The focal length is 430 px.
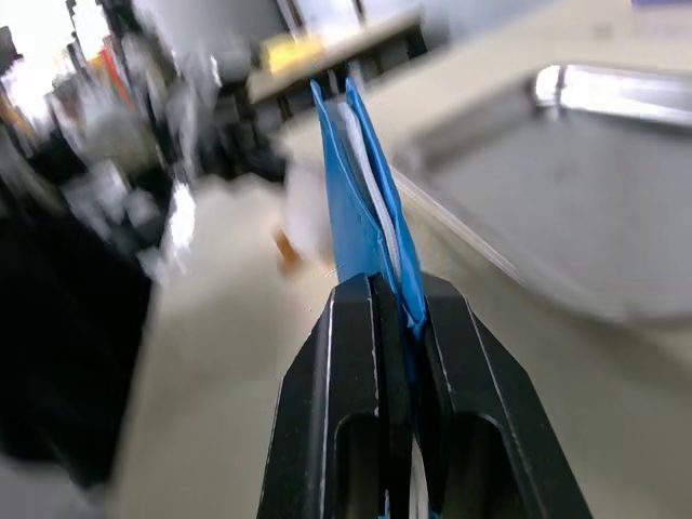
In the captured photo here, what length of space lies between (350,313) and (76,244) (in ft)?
2.623

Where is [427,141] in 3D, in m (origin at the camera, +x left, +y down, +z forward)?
(-0.077, -0.109, 0.404)

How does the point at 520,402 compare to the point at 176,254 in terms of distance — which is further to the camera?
the point at 176,254

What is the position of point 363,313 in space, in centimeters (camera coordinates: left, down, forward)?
(-0.3, 1.0, 7.1)

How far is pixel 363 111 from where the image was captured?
116mm

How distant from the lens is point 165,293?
1.339ft

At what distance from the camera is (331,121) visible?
126 mm

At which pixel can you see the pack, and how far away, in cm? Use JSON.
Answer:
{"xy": [357, 204], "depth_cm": 10.3}

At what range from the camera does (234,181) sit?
0.361 metres

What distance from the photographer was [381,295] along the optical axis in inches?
3.02

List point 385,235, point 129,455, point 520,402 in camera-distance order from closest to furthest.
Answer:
point 520,402
point 385,235
point 129,455

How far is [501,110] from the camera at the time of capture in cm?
41.0

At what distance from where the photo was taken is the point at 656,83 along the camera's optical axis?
12.87 inches

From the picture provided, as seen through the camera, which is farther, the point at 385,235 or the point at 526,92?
the point at 526,92

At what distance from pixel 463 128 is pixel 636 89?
141 millimetres

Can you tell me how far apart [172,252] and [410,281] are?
0.471m

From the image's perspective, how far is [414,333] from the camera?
7.0 cm

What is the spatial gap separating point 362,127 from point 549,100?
370 mm
